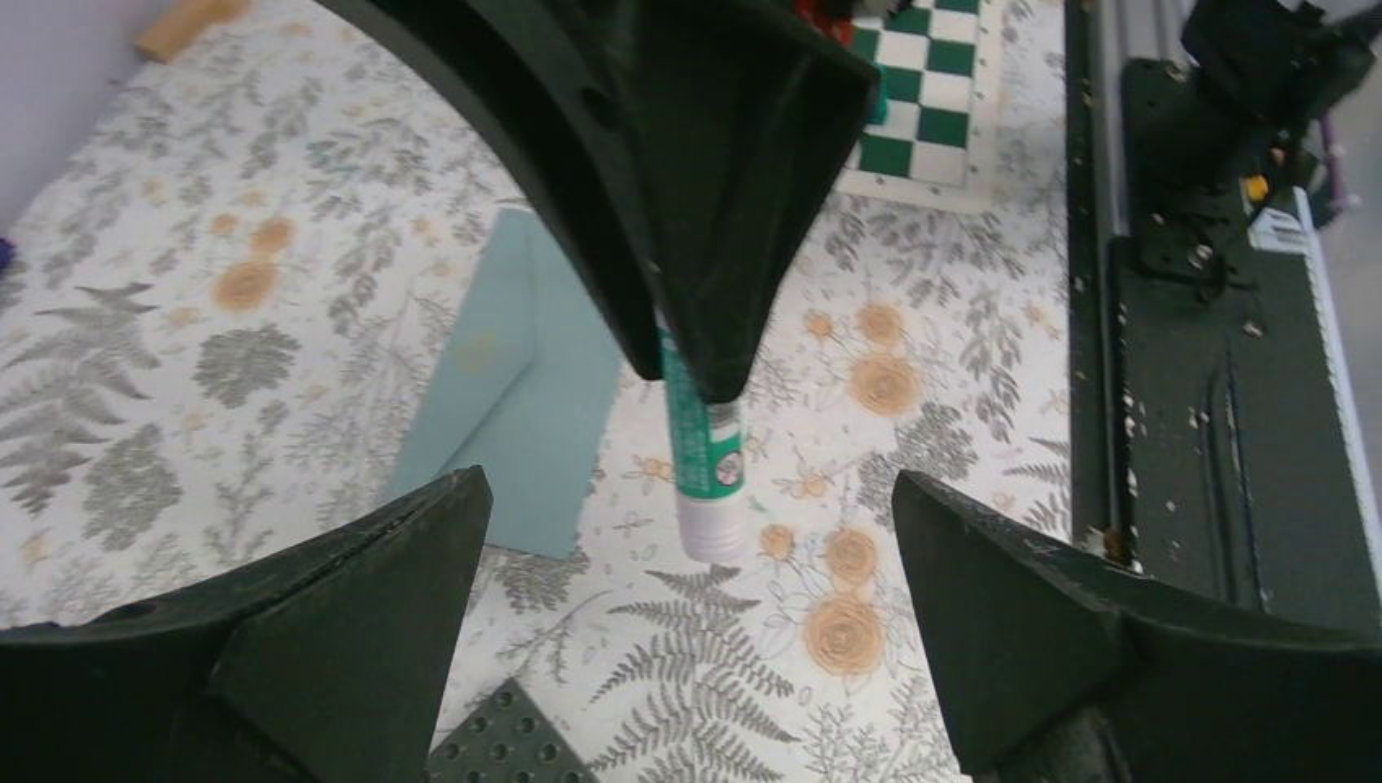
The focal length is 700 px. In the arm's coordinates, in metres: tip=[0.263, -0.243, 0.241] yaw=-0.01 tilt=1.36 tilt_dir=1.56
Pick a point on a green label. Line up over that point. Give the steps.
Green label: at (708, 431)
Spot straight below the gripper: (690, 551)
Error right in the picture ~ 0.005 m
Error up in the picture ~ 0.022 m
Picture right, in the arm's axes = (cos(yaw), sin(yaw)) = (cos(-0.01), sin(-0.01)) = (1.000, -0.010)
Picture up, in the arm's axes = (-sin(yaw), cos(yaw)) = (0.010, 1.000)
Move = error right * picture right + error up * picture up = 0.005 * (1.000, -0.010) + 0.022 * (0.010, 1.000) = (0.005, 0.022) m
Target = tip + move = (0.263, -0.243) + (0.005, 0.022) = (0.268, -0.221) m
Length of the move = sqrt(0.005**2 + 0.022**2) = 0.023 m
Lined up already (within 0.02 m)? 0.023 >= 0.02, so no
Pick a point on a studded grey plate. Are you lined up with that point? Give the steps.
Studded grey plate: at (506, 746)
Spot straight below the gripper: (690, 551)
Error right in the picture ~ -0.092 m
Error up in the picture ~ -0.045 m
Picture right, in the arm's axes = (cos(yaw), sin(yaw)) = (cos(-0.01), sin(-0.01)) = (1.000, -0.010)
Picture up, in the arm's axes = (-sin(yaw), cos(yaw)) = (0.010, 1.000)
Move = error right * picture right + error up * picture up = -0.092 * (1.000, -0.010) + (-0.045) * (0.010, 1.000) = (-0.092, -0.044) m
Target = tip + move = (0.263, -0.243) + (-0.092, -0.044) = (0.171, -0.287) m
Length of the move = sqrt((-0.092)**2 + (-0.044)**2) = 0.102 m
Lined up (within 0.02 m)? 0.102 >= 0.02, so no
